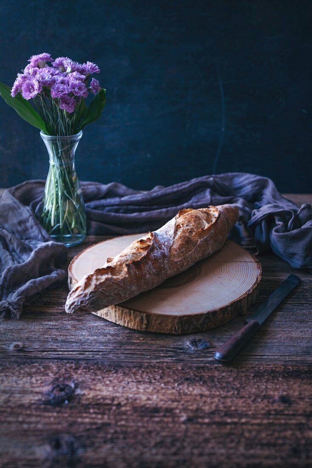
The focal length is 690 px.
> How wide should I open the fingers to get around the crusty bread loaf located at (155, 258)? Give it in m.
0.074m
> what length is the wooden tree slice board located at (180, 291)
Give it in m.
0.298m
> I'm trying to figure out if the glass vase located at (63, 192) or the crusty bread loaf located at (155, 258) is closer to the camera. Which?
the crusty bread loaf
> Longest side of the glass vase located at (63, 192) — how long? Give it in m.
0.209m
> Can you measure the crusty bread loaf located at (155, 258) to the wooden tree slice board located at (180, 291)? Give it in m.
0.068m
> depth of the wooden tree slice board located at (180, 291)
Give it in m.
1.090m
